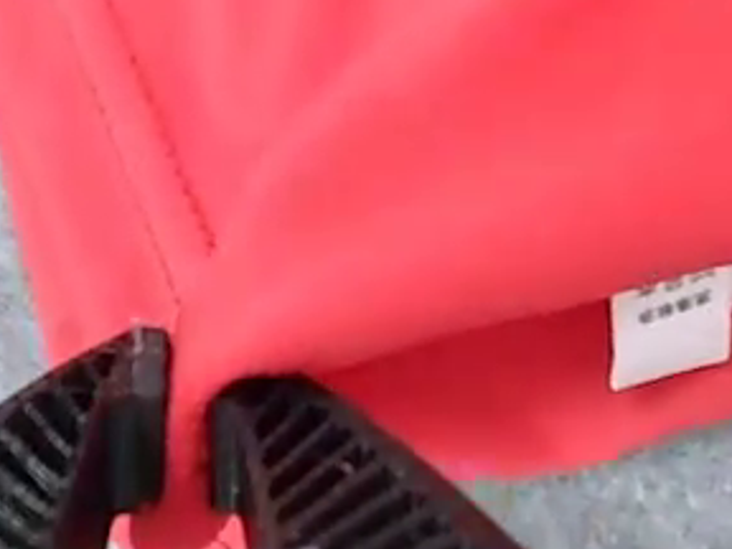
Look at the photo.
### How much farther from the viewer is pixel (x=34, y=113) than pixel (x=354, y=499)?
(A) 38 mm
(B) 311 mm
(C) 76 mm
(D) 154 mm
(A)

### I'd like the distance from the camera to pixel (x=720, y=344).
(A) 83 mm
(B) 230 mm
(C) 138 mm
(C)

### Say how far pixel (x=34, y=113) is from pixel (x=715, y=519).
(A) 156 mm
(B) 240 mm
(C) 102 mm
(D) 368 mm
(C)

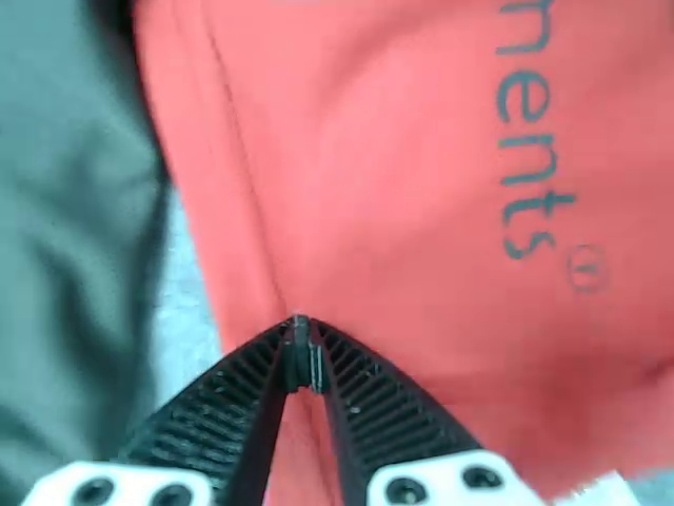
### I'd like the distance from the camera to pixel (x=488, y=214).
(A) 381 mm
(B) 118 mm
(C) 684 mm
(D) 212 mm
(B)

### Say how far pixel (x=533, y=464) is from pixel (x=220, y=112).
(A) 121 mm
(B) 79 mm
(A)

